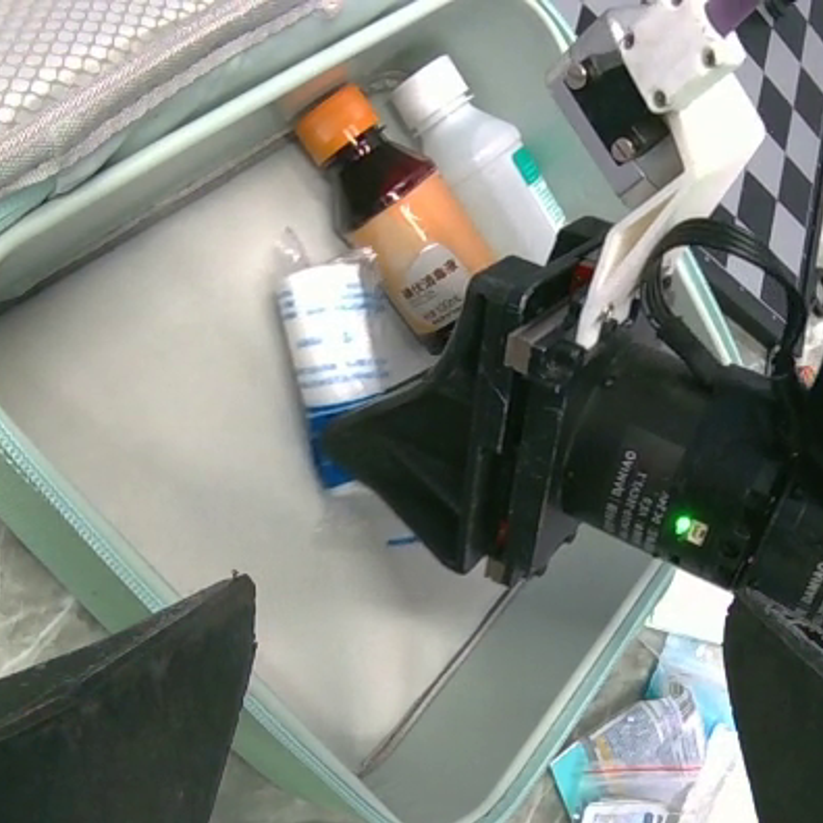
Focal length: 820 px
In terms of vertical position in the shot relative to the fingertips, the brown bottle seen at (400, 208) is further up.
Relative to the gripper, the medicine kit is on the left.
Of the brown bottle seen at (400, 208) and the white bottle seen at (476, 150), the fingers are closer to the brown bottle.
